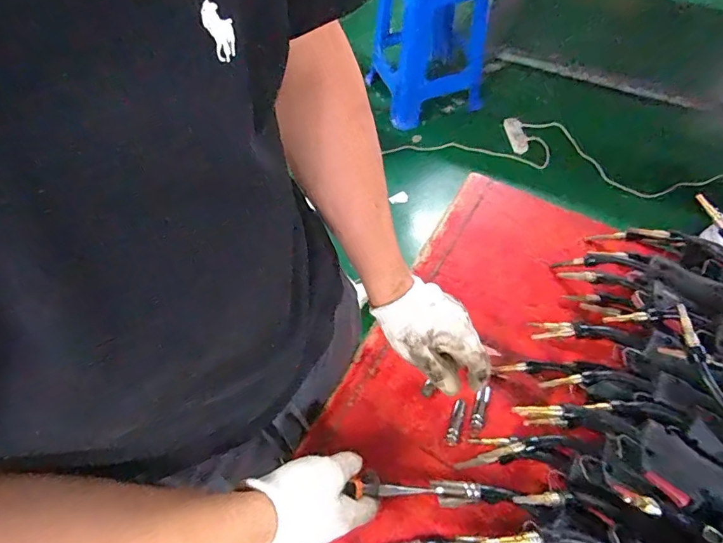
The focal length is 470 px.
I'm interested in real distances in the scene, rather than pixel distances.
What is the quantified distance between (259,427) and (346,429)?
0.499ft

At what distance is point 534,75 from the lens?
2074 mm

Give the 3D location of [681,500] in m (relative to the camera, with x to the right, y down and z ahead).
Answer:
(0.286, 0.204, 0.416)

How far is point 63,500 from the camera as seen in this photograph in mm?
310

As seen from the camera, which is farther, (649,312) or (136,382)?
(649,312)

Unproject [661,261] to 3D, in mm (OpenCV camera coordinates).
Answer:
(379, -12, 589)

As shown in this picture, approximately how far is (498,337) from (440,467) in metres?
0.187

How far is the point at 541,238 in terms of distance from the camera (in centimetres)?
70.9

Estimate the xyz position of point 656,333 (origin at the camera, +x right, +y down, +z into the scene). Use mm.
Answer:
(333, 70, 526)

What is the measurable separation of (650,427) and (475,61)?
5.247ft

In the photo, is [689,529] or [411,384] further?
[411,384]

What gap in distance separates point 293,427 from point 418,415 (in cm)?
15.9

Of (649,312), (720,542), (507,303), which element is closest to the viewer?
(720,542)

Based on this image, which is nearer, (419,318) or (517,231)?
(419,318)

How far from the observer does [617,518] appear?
0.445m

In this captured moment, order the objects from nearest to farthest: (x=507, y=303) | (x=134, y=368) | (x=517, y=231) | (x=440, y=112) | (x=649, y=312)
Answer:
(x=134, y=368) < (x=649, y=312) < (x=507, y=303) < (x=517, y=231) < (x=440, y=112)

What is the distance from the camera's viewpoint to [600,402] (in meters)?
0.487

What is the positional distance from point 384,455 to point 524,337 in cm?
23.8

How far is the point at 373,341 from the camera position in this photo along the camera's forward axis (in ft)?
2.022

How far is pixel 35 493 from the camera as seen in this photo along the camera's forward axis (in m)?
0.302

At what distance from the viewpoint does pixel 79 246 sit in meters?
0.304

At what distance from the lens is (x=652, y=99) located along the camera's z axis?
173.8cm

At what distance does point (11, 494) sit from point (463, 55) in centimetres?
182.8
